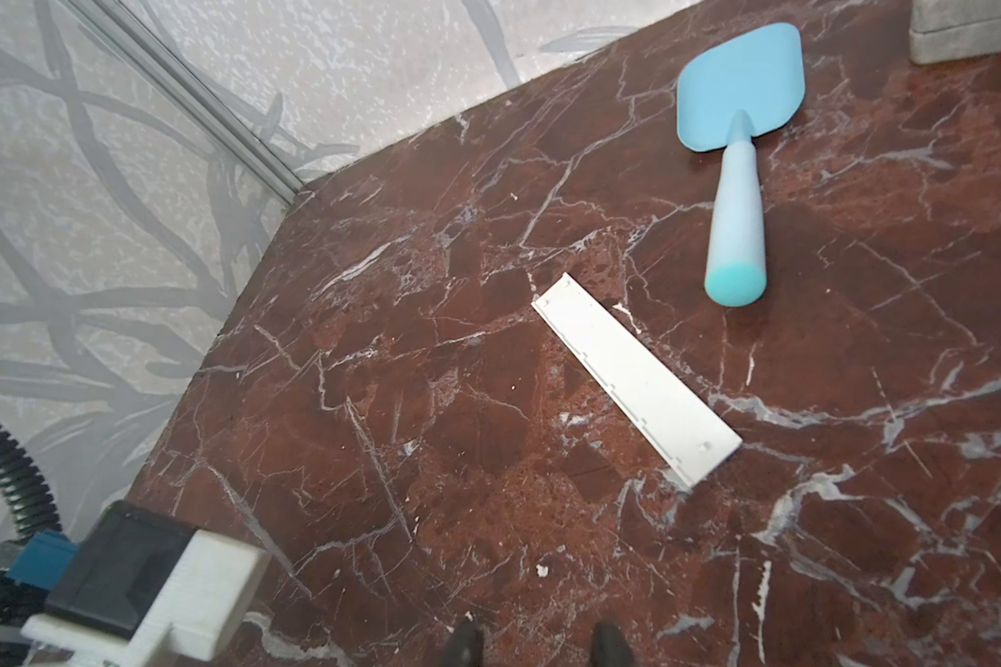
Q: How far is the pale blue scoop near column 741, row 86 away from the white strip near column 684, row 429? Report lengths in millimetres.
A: 208
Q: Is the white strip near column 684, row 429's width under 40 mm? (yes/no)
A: Yes.
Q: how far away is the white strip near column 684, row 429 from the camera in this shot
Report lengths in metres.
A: 0.218
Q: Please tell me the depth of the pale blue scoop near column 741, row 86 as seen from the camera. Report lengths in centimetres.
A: 29.2
